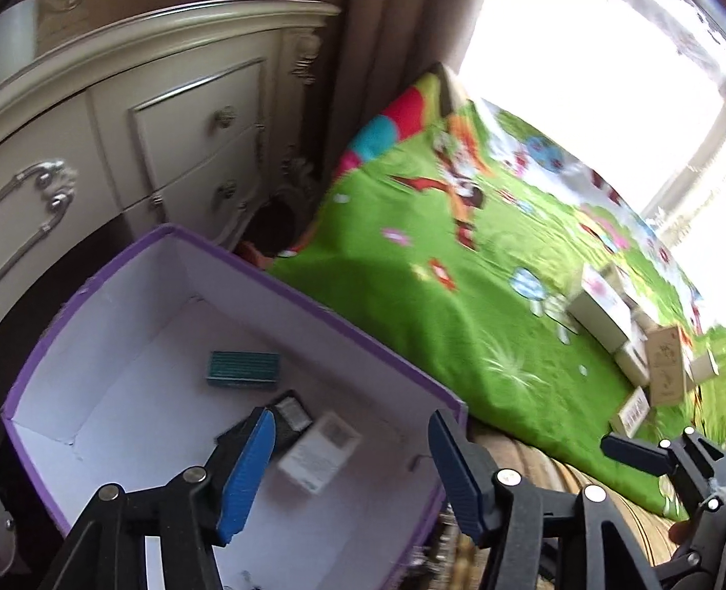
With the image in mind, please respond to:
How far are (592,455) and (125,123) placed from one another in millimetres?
522

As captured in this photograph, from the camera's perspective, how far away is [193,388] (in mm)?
269

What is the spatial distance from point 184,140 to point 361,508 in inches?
16.28

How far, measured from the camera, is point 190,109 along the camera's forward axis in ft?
0.85

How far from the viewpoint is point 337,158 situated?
0.54 meters

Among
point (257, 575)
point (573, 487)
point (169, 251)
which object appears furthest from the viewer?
point (169, 251)

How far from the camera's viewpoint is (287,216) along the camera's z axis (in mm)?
622

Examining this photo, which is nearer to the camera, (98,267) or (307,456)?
(307,456)

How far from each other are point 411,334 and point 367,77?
43.4cm

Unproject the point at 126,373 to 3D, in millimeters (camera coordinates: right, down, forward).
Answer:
(-249, 76, 257)

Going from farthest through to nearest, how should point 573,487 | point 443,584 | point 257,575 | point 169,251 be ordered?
point 169,251
point 257,575
point 573,487
point 443,584

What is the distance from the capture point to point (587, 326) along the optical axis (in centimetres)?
28.9

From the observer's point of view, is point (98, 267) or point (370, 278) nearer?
point (370, 278)

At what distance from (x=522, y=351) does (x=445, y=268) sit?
0.329ft

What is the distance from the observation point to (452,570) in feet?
0.39

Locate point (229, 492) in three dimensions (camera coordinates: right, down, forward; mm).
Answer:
(-33, 48, 62)

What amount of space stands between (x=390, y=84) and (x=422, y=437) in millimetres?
498

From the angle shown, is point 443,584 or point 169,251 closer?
point 443,584

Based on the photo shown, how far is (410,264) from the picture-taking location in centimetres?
23.8

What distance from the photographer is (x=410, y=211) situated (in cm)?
27.8

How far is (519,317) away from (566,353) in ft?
0.22

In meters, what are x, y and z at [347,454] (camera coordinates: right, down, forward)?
(-0.012, 0.129, 0.235)

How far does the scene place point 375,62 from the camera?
1.321ft
